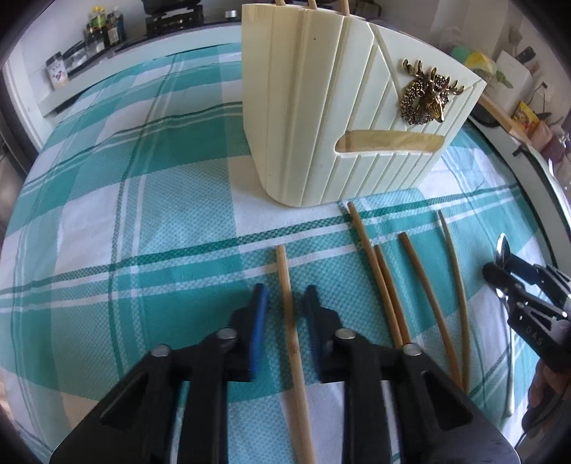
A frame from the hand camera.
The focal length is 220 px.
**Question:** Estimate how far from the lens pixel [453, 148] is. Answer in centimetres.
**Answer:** 22.6 cm.

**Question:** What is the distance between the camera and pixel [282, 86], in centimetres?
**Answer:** 8.3 cm.

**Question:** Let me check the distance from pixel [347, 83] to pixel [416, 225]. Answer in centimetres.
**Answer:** 12.9 cm.

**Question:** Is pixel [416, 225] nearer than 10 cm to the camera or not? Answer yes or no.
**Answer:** No.

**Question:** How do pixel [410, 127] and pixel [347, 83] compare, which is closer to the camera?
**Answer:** Pixel [347, 83].

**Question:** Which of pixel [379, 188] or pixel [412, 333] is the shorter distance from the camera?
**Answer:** Pixel [412, 333].

